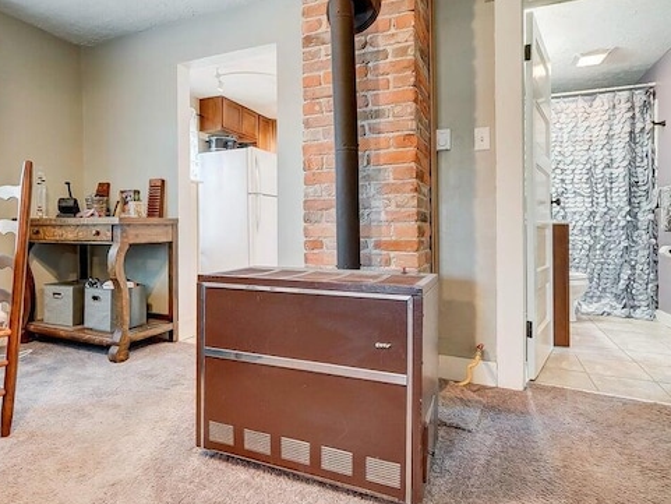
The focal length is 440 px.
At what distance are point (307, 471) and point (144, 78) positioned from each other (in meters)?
3.06

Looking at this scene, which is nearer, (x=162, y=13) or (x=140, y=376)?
(x=140, y=376)

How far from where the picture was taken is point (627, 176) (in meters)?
4.06

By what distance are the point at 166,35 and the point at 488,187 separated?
254 cm

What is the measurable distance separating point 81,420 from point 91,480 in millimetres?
514

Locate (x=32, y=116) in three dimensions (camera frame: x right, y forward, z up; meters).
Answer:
(-2.21, 3.06, 0.99)

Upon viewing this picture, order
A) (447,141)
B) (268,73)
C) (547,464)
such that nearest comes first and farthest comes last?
(547,464) < (447,141) < (268,73)

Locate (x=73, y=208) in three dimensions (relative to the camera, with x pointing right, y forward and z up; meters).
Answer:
(-1.94, 3.13, 0.32)

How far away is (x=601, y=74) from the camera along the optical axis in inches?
165

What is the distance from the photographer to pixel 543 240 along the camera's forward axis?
2637 millimetres

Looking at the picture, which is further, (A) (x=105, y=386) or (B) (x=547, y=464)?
(A) (x=105, y=386)

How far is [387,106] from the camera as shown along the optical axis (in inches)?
79.7

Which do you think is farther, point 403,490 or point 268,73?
point 268,73

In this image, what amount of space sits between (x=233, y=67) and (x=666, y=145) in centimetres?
371

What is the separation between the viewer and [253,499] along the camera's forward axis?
4.10 ft

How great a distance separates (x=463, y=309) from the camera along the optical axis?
230 cm

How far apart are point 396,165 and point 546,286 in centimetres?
137

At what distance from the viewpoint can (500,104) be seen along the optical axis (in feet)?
7.08

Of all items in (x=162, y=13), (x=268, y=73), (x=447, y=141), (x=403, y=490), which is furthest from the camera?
(x=268, y=73)

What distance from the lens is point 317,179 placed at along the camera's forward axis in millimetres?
2134

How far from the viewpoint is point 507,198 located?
7.09 ft

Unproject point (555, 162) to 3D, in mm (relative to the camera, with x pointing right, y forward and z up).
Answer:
(2130, 4318, 868)

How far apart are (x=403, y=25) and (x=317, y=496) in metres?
1.91
